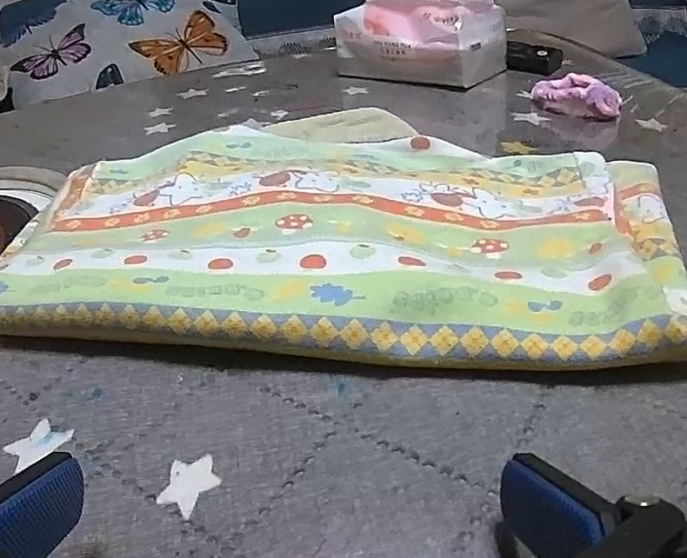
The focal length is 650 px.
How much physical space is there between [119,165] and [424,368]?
0.755ft

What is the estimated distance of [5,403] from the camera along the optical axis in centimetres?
21.4

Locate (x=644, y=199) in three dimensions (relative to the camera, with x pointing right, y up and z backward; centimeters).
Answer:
(14.0, 3.7, -27.6)

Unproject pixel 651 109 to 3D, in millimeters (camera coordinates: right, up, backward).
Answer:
(231, 126, -433)

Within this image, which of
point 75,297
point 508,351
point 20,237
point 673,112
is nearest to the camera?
point 508,351

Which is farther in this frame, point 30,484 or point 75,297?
point 75,297

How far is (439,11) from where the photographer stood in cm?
47.8

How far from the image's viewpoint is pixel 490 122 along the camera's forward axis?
42.0cm

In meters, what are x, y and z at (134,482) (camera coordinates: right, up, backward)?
(-0.063, -0.062, -0.181)

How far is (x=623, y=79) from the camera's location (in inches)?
19.68

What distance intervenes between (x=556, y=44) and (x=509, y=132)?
0.277 metres

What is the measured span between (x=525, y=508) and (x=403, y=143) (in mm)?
243

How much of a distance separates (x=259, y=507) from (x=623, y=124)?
359 mm

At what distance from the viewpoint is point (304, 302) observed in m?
0.219

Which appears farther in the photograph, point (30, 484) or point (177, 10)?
point (177, 10)

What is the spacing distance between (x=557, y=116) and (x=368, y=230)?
0.243 m

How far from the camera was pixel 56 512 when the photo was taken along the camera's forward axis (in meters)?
0.113

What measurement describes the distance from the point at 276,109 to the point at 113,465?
342mm

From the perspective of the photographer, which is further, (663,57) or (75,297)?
(663,57)

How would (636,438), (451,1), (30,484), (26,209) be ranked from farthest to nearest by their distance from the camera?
(451,1)
(26,209)
(636,438)
(30,484)

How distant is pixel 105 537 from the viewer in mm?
164

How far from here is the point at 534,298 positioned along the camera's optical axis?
0.709 feet

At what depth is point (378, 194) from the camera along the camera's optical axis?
27.8 cm
